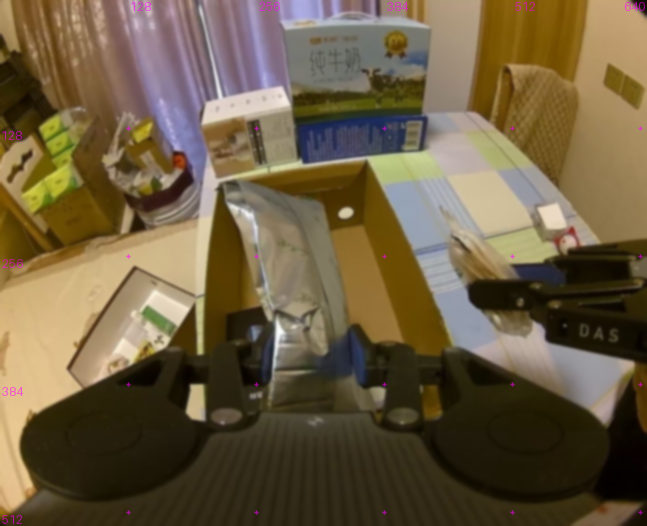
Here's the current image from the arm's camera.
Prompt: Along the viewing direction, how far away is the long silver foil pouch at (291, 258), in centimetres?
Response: about 13.4 cm

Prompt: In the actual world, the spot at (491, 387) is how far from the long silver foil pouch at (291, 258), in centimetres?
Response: about 9.6 cm

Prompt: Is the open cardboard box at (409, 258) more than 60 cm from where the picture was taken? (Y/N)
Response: N

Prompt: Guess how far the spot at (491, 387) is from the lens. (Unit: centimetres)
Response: about 6.3 cm

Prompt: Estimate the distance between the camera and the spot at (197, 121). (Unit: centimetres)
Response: about 143.4 cm

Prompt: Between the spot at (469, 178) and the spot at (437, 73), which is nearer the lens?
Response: the spot at (469, 178)

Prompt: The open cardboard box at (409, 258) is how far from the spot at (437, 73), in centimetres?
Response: about 91.3 cm

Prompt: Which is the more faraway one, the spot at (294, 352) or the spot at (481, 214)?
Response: the spot at (481, 214)

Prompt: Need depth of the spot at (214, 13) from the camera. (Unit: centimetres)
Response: about 100.1 cm

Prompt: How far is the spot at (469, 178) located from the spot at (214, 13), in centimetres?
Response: about 131.7 cm

